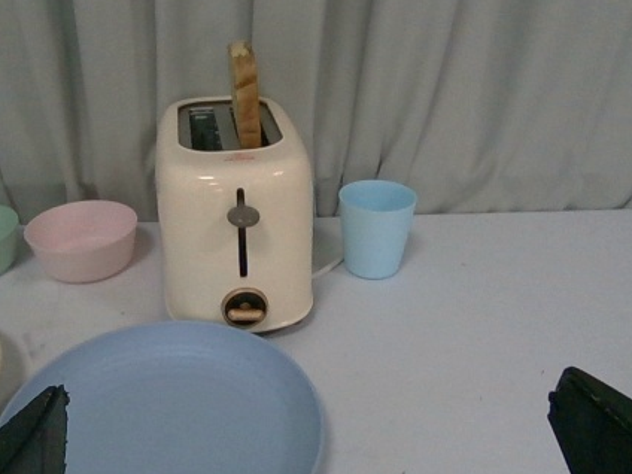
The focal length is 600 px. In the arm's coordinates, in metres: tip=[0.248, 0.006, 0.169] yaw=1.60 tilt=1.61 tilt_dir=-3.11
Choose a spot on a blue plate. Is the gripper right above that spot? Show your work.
Blue plate: at (170, 441)
Spot straight below the gripper: below the picture
Gap right in the picture ≈ -0.065 m
Gap up in the picture ≈ 0.236 m
Picture right, in the arm's axes = (cos(yaw), sin(yaw)) = (cos(1.60), sin(1.60)) = (-0.029, 1.000)
Picture up, in the arm's axes = (-sin(yaw), cos(yaw)) = (-1.000, -0.029)
Move = gap right · picture right + gap up · picture up = -0.065 · (-0.029, 1.000) + 0.236 · (-1.000, -0.029) = (-0.234, -0.072) m
Target = tip + move = (0.248, 0.006) + (-0.234, -0.072) = (0.014, -0.066) m
Length of the move = √((-0.234)² + (-0.072)²) = 0.245 m
Lined up (within 0.02 m)? 0.245 ≥ 0.02, so no
